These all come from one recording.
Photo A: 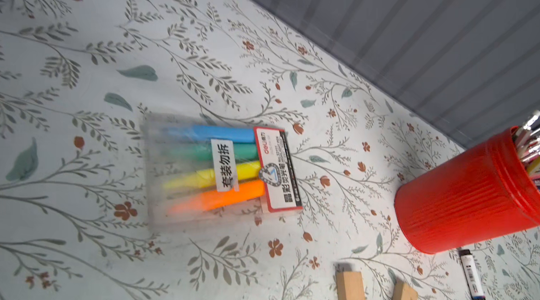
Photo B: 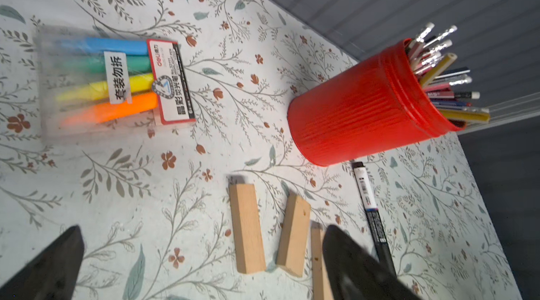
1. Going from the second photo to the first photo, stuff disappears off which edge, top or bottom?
Bottom.
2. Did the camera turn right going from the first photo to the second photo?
Yes.
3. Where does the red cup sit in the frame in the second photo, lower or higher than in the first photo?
Higher.
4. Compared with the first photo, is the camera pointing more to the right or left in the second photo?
Right.
